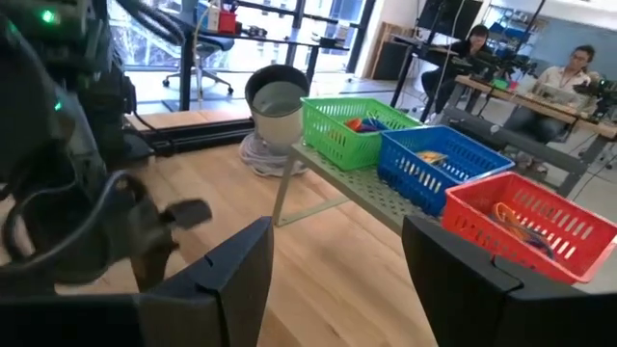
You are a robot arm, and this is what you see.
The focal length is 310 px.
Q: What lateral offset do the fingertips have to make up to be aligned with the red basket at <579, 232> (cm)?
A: 26.0 cm to the right.
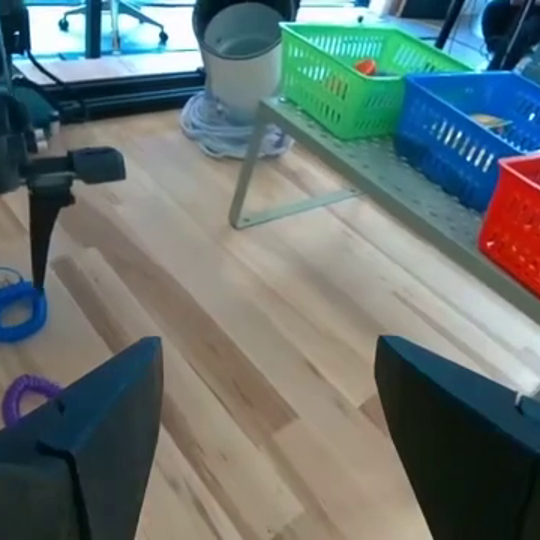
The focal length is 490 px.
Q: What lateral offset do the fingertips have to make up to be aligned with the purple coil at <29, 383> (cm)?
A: 14.8 cm to the left.
